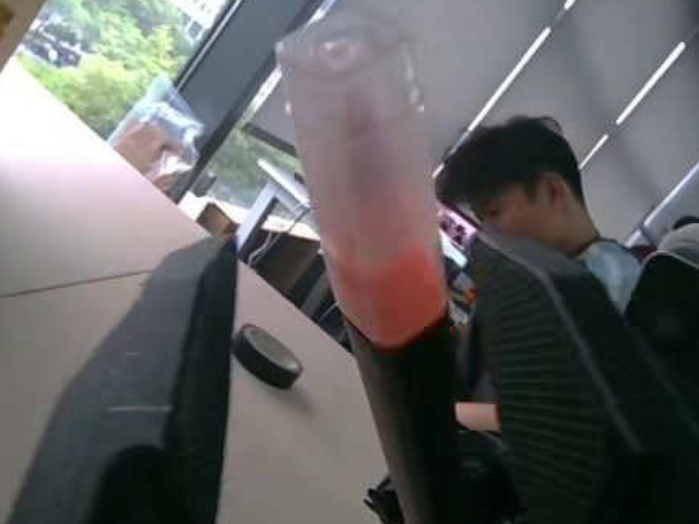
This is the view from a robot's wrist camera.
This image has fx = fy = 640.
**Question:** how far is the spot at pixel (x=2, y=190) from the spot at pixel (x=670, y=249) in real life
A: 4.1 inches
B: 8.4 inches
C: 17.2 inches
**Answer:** C

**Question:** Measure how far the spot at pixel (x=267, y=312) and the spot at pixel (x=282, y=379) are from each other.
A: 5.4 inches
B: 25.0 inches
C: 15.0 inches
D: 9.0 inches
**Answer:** A

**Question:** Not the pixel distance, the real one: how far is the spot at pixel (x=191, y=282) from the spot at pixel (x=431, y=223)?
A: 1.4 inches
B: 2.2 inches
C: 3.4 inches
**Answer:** A

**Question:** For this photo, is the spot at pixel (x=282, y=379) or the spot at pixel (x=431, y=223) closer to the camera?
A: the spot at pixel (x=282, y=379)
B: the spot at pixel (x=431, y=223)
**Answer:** B

